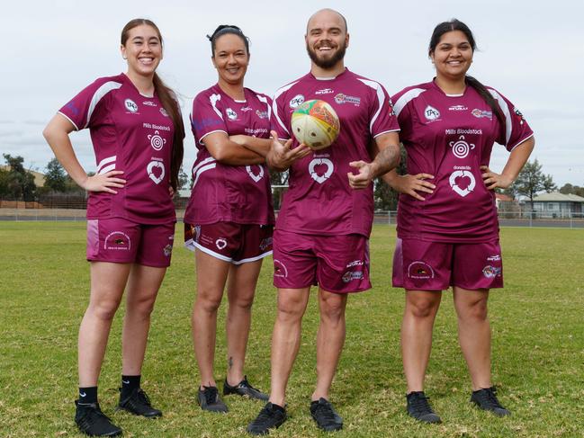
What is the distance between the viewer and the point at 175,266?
561 inches

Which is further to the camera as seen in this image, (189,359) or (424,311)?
(189,359)

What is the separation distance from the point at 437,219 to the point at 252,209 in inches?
52.5

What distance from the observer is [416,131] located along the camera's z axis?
4.23m

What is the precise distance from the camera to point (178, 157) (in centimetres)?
445

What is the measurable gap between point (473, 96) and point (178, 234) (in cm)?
2801

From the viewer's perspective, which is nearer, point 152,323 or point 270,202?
point 270,202

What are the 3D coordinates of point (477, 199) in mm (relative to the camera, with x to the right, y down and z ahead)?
(1274, -136, 4184)

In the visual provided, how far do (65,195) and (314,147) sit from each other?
73.9 m

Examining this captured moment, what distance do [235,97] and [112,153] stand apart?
101cm

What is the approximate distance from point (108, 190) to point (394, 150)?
1.88 meters

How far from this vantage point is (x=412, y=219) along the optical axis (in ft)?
14.1

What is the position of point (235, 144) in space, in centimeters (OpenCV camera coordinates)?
(-40, -52, 424)

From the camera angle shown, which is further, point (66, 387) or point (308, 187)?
point (66, 387)

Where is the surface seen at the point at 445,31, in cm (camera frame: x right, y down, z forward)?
(107, -130, 422)

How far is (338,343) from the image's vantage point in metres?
4.10

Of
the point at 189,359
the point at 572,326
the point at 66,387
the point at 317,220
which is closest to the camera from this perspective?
the point at 317,220

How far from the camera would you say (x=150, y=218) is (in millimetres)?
4137

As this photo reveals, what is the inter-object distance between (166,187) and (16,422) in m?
1.81

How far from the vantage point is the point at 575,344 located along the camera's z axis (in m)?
6.20

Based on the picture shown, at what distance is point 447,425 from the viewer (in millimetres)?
3830

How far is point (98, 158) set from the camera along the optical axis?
4109 mm

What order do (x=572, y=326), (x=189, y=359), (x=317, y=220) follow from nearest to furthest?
(x=317, y=220) → (x=189, y=359) → (x=572, y=326)
